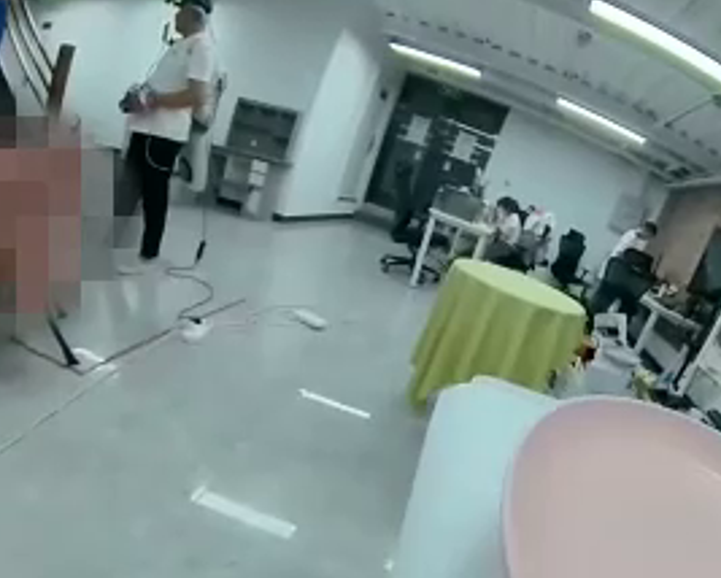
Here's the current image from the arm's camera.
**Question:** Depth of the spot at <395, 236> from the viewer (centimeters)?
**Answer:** Around 462.1 centimeters.

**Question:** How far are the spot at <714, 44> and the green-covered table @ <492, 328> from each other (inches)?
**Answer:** Roughly 120.5 inches in a straight line.

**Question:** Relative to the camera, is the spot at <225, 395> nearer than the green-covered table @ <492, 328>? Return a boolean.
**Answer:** False

